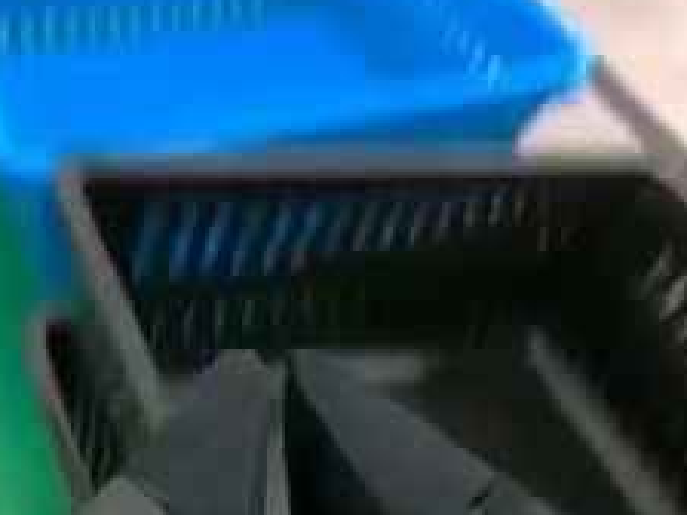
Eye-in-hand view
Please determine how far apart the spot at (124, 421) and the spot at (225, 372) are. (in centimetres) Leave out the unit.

6.3

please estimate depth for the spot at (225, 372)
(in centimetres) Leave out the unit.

9.8

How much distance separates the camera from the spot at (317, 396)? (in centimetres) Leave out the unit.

9.3

